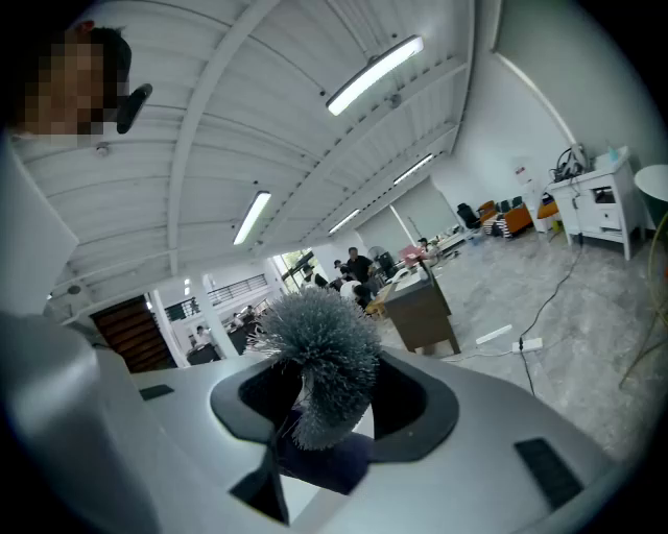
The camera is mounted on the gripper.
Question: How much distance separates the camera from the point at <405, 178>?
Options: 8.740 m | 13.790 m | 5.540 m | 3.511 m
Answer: 3.511 m

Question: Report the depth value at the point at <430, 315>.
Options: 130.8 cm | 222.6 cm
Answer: 130.8 cm

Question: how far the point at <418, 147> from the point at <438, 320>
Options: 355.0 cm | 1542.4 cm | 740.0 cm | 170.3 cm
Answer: 355.0 cm

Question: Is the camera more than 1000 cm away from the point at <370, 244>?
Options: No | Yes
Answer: No

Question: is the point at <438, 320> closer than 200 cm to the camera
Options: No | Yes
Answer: Yes

